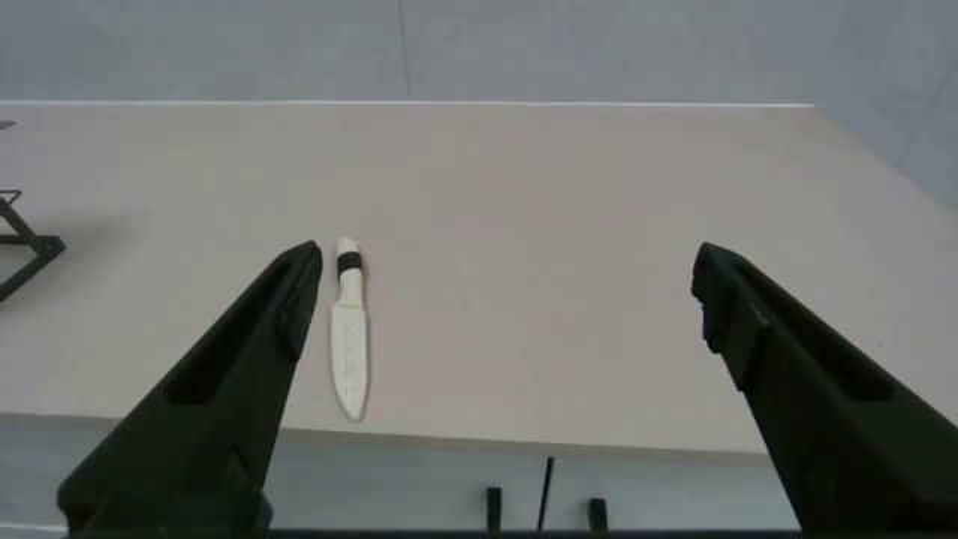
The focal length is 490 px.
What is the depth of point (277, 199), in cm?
52.0
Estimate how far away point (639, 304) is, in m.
0.395
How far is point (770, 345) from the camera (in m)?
0.092
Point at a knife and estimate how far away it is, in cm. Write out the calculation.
Position in the image: (349, 331)
Endpoints: (329, 330), (366, 328)
Size in the image = sqrt((366 - 329)**2 + (330 - 328)**2) = 37 px
True size ~ 2.9 cm
Depth = focal length * true size / size in the image = 490 * 2.9 / 37 = 38.4 cm
